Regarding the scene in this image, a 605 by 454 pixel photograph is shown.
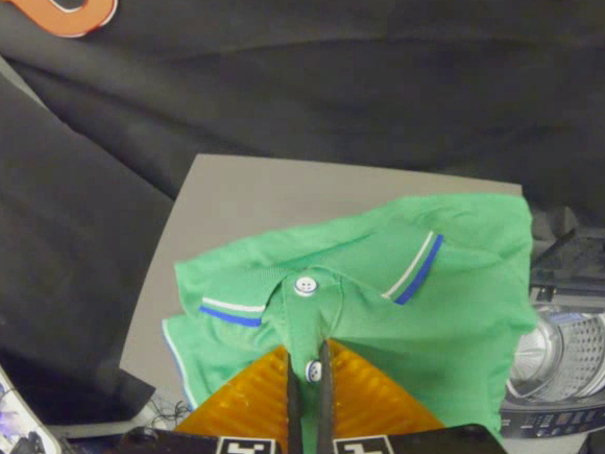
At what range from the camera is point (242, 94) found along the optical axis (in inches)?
25.14

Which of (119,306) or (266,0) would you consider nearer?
(266,0)

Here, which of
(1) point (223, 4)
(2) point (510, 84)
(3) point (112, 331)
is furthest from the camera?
(3) point (112, 331)

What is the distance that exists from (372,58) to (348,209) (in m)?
0.378

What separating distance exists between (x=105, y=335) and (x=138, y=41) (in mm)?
1071

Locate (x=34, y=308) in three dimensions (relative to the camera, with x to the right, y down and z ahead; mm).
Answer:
(-834, 300, 760)

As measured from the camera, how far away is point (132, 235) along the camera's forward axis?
1032mm

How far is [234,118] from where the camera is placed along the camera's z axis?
0.722 m

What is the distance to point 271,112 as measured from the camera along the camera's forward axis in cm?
69.0

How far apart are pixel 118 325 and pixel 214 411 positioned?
1.201 m

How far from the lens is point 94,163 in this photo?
85.3cm

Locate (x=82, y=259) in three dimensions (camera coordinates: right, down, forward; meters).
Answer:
(-0.699, 0.125, 0.899)

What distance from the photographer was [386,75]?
21.32 inches

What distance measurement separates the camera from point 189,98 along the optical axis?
0.660 meters

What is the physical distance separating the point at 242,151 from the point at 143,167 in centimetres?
37.6

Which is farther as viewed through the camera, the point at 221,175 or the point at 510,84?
the point at 510,84

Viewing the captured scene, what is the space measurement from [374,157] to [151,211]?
758mm

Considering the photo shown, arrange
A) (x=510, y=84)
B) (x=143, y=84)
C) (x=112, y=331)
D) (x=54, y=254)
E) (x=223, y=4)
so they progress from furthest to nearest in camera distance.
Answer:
1. (x=112, y=331)
2. (x=54, y=254)
3. (x=143, y=84)
4. (x=510, y=84)
5. (x=223, y=4)

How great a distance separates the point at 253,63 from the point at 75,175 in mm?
659

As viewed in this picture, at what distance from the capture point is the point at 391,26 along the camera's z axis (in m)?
0.417

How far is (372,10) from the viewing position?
15.35 inches

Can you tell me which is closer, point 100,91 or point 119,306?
point 100,91

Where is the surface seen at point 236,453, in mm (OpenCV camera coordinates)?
(-16, 63, 61)
